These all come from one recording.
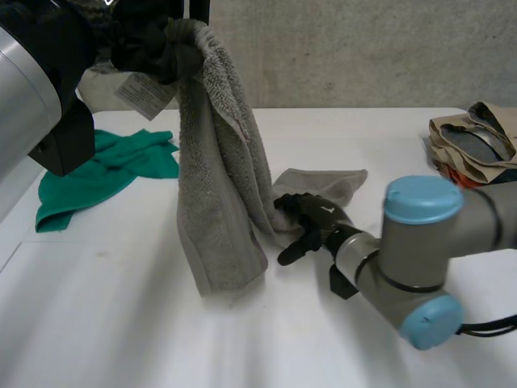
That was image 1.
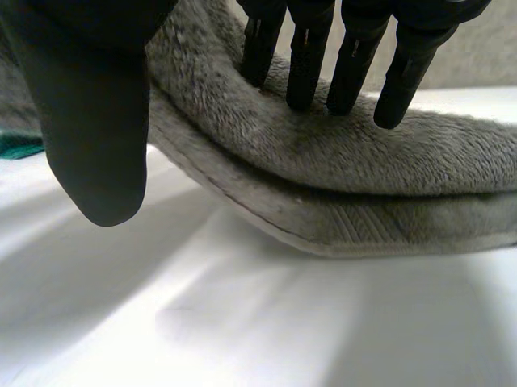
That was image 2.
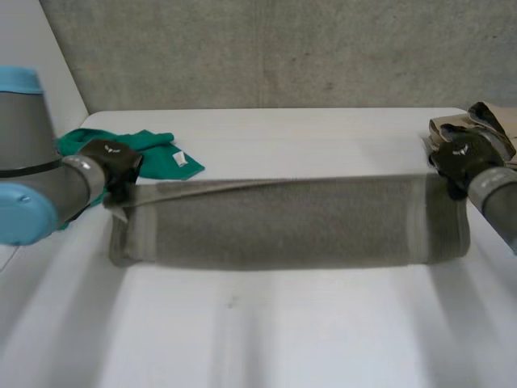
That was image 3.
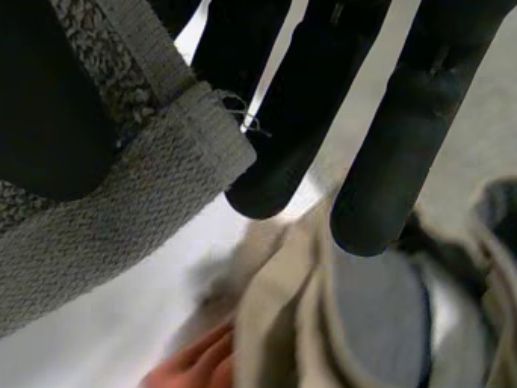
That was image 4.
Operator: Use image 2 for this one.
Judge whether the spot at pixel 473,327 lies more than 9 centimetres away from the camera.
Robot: yes
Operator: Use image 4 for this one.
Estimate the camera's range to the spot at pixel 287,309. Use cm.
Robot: 23.3 centimetres
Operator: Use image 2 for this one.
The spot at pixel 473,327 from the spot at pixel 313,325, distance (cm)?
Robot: 8.9 centimetres
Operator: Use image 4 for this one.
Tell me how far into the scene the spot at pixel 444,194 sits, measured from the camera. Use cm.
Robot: 60.0 centimetres
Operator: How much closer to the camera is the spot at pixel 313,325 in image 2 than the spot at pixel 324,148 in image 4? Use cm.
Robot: 42.7 centimetres
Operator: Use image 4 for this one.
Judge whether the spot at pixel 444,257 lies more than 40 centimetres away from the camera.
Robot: no
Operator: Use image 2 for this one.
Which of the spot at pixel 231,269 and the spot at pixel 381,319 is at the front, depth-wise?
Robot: the spot at pixel 381,319
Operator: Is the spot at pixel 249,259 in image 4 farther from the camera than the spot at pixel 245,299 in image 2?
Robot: yes
